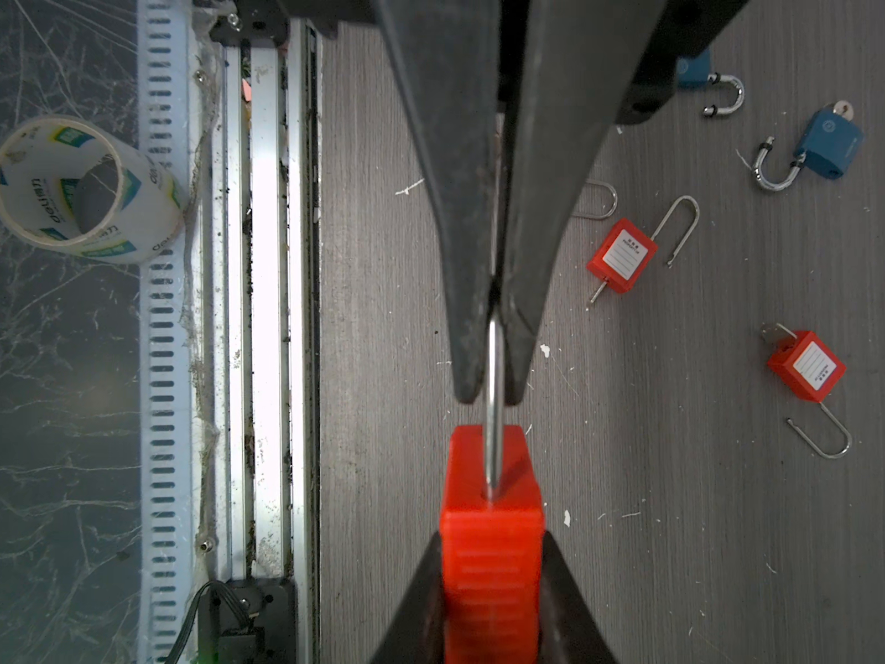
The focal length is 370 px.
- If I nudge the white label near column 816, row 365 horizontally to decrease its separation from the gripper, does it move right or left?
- left
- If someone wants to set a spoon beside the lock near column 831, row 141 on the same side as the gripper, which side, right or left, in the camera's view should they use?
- left
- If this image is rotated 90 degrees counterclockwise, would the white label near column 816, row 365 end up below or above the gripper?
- above
